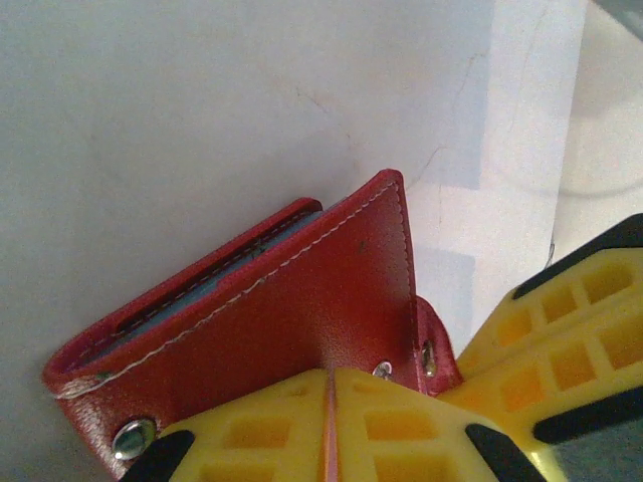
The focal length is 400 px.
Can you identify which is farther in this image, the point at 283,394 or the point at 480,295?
the point at 480,295

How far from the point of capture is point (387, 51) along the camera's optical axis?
0.12 metres

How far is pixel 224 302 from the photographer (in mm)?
69

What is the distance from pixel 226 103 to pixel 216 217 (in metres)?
0.02

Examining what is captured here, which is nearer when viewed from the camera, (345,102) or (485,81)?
(345,102)

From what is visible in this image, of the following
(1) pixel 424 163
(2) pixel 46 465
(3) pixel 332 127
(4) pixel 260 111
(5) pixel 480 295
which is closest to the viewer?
(2) pixel 46 465

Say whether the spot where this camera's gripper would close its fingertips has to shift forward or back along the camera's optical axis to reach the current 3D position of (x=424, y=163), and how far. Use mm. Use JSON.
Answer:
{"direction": "forward", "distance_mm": 67}

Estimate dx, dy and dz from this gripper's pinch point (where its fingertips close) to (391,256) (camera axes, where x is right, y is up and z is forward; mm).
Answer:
(16, 31, 6)

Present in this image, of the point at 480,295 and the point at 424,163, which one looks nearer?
the point at 424,163

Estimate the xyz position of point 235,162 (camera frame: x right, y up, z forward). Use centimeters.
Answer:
(-1.8, 1.6, 8.2)

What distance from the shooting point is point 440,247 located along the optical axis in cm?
19.4

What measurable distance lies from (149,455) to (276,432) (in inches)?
0.87

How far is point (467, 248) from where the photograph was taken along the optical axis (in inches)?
9.09

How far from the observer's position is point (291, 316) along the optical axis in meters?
0.08

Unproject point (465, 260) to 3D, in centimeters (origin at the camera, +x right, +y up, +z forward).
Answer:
(8.4, -1.2, 23.1)

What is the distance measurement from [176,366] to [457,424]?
0.154 ft

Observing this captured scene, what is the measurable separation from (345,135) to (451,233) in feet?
0.37

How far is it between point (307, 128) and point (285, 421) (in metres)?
0.07

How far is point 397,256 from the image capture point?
0.10 meters

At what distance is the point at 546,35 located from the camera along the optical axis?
12.24 inches

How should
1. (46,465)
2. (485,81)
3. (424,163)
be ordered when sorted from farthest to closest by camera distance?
(485,81) → (424,163) → (46,465)

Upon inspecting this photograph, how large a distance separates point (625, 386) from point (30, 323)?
9.6 cm

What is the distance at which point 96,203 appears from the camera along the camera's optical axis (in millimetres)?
61

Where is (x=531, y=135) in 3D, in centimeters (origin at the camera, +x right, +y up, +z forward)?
(17.7, 8.9, 33.0)

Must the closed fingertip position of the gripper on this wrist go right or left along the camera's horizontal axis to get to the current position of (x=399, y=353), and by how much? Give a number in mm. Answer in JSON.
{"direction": "right", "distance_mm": 21}

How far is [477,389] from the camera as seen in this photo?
94mm

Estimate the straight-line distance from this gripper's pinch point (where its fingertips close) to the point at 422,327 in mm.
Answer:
39
